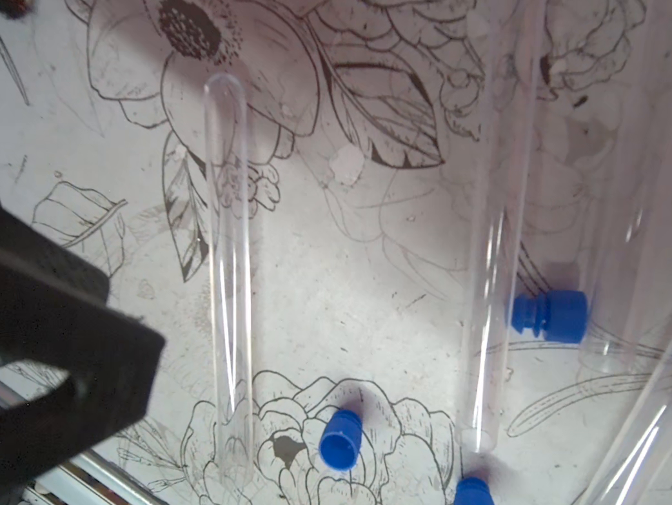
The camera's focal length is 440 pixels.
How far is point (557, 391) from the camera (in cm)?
15.4
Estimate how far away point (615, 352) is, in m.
0.145
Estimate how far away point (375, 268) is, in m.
0.155
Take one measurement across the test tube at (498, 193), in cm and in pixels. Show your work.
True size ≈ 1.6 cm
Endpoints: (473, 192), (525, 196)
Size in the image = sqrt((525 - 473)^2 + (196 - 192)^2) = 52 px
